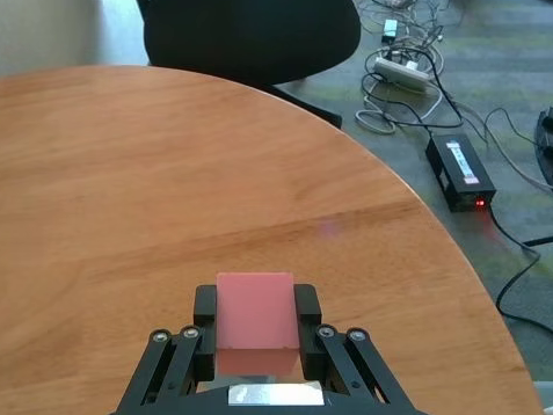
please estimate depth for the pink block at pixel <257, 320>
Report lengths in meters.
0.163 m.
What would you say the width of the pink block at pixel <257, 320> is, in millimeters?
28 mm.
